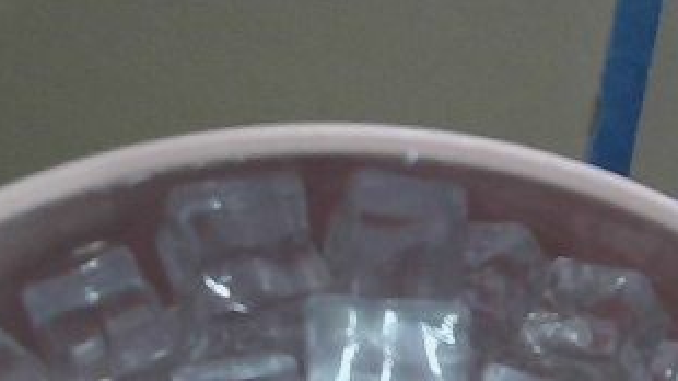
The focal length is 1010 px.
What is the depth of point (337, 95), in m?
0.216
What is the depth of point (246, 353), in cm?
16.2
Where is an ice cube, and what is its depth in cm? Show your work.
Pixel: (392, 246)
Endpoints: (329, 231), (465, 236)
Size in the image = √((465 - 329)² + (236 - 231)²) = 136 px
Physical size ≈ 2.2 cm
Distance = focal length · physical size / size in the image = 1010 · 2.2 / 136 = 16.3 cm
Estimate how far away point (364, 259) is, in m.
0.164
